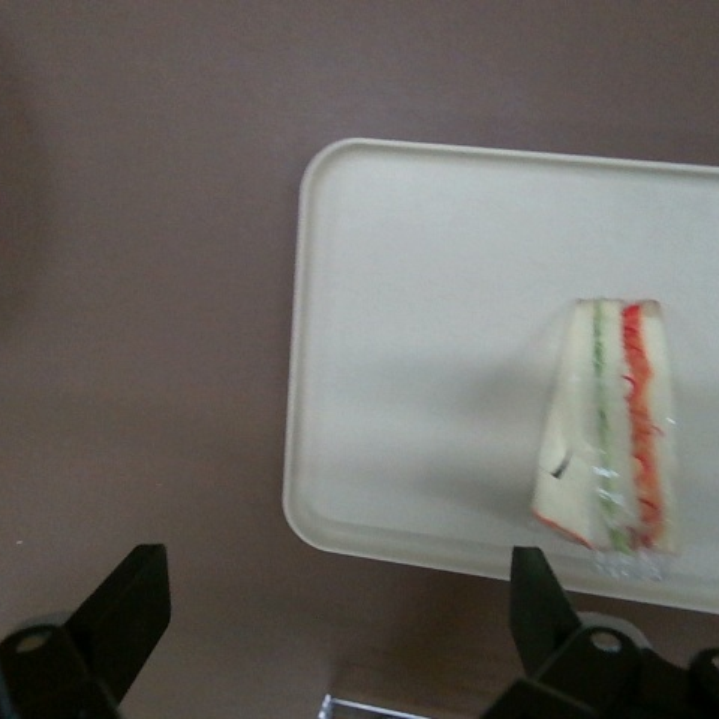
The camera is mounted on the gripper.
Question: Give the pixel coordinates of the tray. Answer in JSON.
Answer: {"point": [414, 300]}

